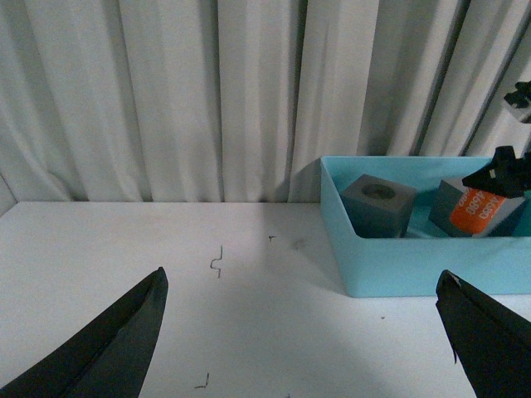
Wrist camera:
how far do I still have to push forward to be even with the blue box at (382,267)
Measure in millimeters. about 230 millimeters
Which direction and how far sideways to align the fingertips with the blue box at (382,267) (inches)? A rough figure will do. right 5 inches
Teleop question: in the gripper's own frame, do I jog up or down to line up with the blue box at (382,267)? down
